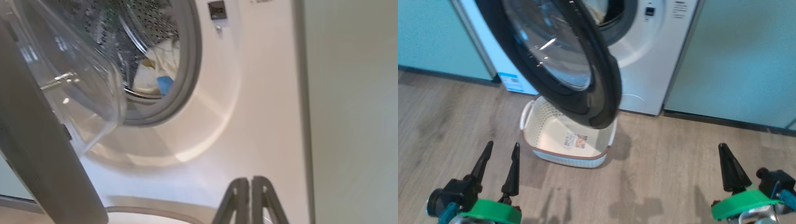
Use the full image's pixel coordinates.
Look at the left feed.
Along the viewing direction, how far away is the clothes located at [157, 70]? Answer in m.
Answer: 0.647 meters from the camera.
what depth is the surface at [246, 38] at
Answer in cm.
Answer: Depth: 39.6 centimeters.
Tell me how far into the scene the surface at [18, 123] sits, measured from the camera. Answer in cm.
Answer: I'd estimate 23.8 centimeters.
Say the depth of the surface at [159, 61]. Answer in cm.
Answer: It's roughly 64.2 centimeters from the lens.
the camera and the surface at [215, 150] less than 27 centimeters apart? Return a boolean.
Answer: false
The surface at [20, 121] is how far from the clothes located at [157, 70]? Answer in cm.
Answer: Somewhere around 42.0 centimeters.
